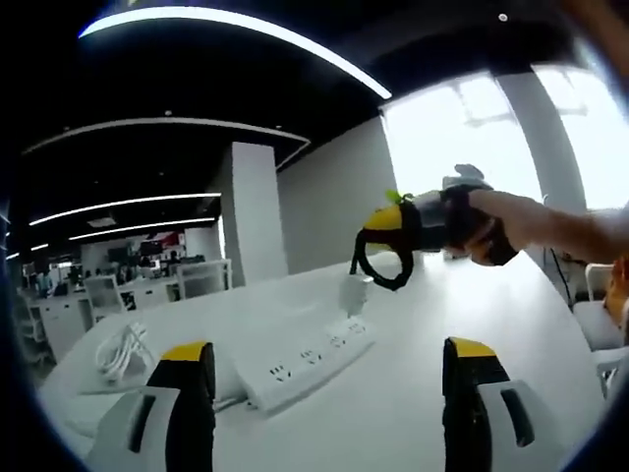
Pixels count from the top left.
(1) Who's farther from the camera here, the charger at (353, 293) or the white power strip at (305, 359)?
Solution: The charger lies farther out.
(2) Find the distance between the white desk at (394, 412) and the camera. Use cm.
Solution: Its depth is about 13.7 cm.
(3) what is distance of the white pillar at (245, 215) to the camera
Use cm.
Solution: It's 282.2 cm away.
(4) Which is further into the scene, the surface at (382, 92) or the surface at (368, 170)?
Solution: The farther one is the surface at (368, 170).
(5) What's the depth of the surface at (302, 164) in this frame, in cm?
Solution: Close to 319.9 cm.
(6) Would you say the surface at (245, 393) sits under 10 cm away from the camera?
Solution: no
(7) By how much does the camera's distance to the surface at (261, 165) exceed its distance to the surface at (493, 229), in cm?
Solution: Depth difference is 281.6 cm.
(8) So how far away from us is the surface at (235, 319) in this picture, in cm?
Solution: 46.3 cm, roughly.
